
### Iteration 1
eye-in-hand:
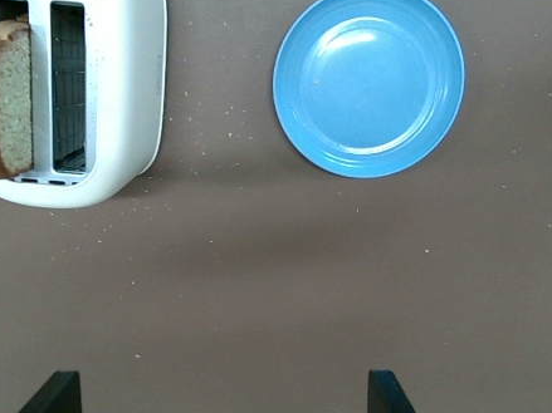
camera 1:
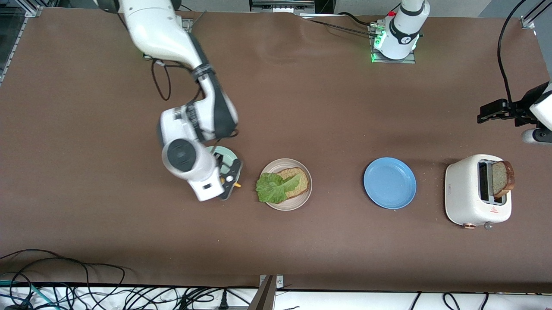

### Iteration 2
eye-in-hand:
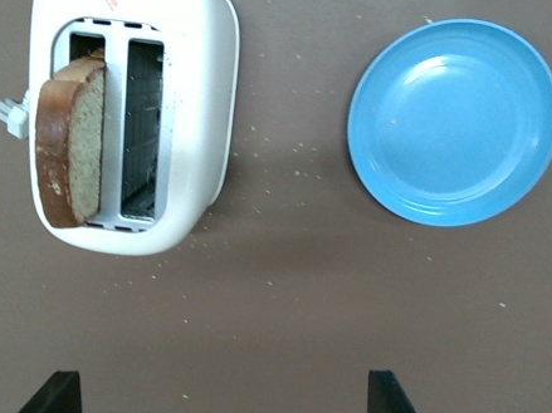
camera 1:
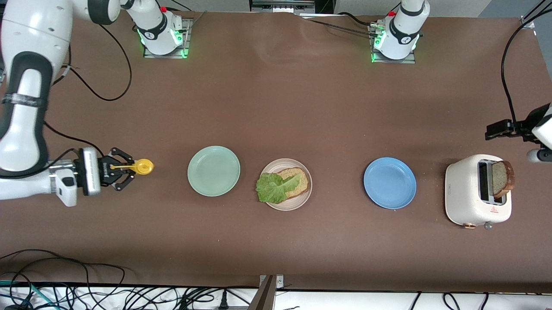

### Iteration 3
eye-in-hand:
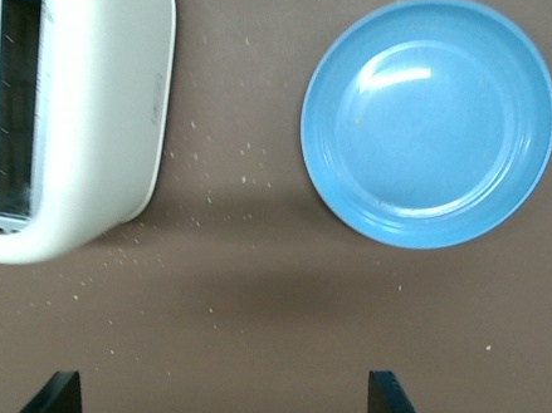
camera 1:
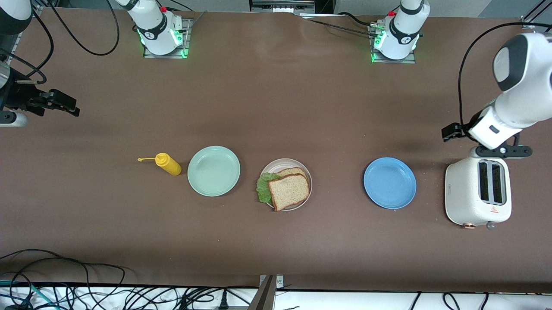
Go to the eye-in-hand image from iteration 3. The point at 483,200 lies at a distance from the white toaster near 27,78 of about 35.4 cm.
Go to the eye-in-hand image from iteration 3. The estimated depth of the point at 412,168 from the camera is 41.5 cm.
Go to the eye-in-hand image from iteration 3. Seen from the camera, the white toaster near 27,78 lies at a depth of 29.3 cm.
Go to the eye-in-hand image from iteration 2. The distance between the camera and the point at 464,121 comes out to 48.6 cm.
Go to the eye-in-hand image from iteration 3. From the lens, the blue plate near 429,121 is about 40.8 cm away.
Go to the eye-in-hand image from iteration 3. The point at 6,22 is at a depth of 26.6 cm.
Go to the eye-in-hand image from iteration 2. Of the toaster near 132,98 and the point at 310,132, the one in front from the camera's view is the toaster near 132,98.
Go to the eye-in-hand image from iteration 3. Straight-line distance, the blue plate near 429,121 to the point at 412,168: 4.2 cm.
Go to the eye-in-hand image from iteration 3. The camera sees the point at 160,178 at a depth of 43.4 cm.
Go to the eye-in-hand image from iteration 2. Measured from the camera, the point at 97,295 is 55.5 cm away.
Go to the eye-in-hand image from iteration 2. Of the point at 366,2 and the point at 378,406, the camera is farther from the point at 366,2.
